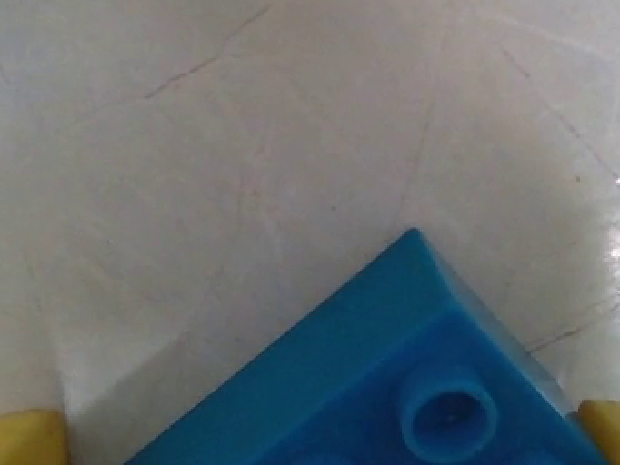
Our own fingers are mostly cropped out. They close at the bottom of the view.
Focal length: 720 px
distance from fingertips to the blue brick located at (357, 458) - 2 cm.
